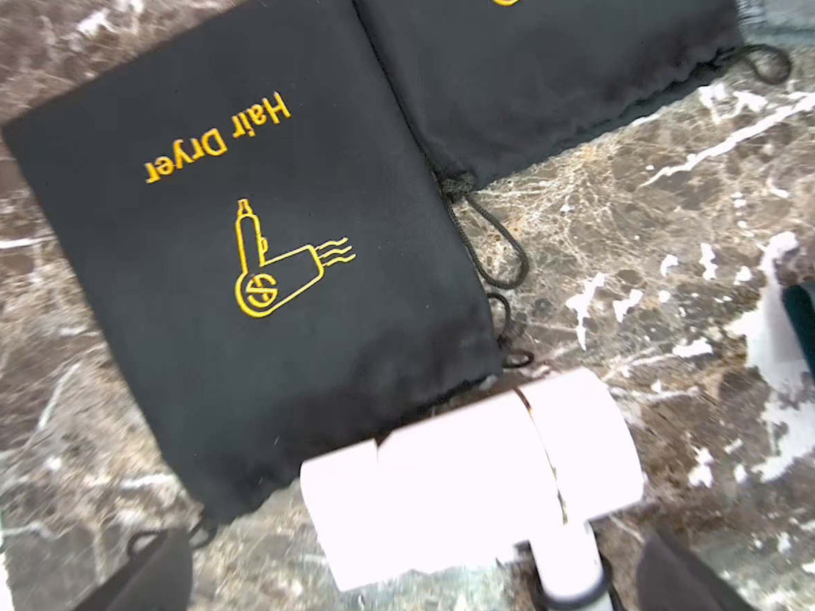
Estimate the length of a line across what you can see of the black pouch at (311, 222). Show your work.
Actual size ≈ 20.6 cm
Edges: (103, 327), (426, 165)
Size in the image = √((426 − 103)² + (327 − 165)²) = 361 px
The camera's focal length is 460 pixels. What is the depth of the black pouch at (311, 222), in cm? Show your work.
Depth = focal length × actual size / size in the image = 460 × 20.6 / 361 = 26.2 cm
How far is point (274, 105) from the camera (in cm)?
26.7
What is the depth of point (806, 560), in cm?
28.1
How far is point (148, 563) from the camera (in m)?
0.08
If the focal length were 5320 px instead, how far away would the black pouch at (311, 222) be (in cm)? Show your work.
Depth = focal length × actual size / size in the image = 5320 × 20.6 / 361 = 303.6 cm
